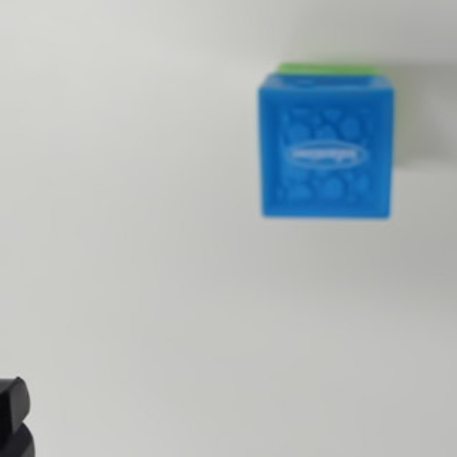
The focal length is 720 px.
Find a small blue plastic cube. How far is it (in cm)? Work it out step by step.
Position in the image: (325, 123)
Edge pixels: (261, 144), (392, 146)
Apparent size = √((392 − 261)² + (146 − 144)²) = 131 px
True size ≈ 5.2 cm
Distance from the camera = focal length × true size / apparent size = 720 × 5.2 / 131 = 28.6 cm
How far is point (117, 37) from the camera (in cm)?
37.7
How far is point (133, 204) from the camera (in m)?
0.403
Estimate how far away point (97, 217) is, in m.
0.405
